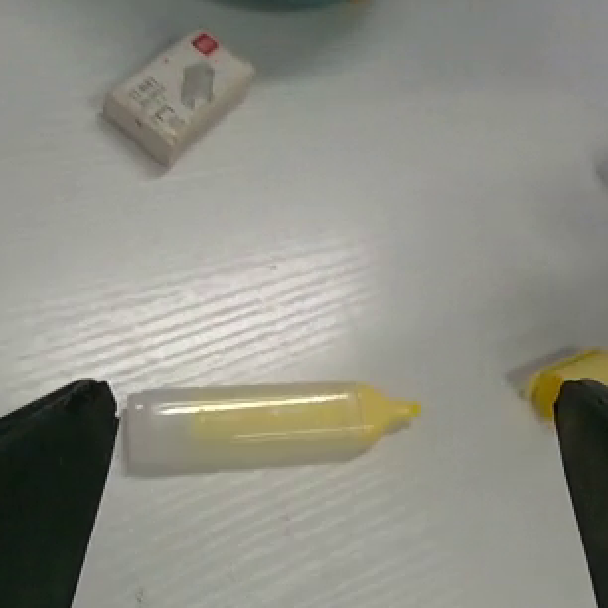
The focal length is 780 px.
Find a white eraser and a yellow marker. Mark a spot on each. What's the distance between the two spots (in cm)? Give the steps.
White eraser: at (179, 94), depth ≈ 28.8 cm
Yellow marker: at (259, 424), depth ≈ 25.3 cm
Gap across the image ≈ 12.2 cm
Depth gap = 28.8 - 25.3 = 3.5 cm
Straight-line distance = sqrt(gap across the image^2 + depth gap^2) = sqrt(12.2^2 + 3.5^2) = 12.7 cm
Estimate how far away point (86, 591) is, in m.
0.225
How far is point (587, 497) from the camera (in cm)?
13.4
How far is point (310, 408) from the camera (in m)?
0.261
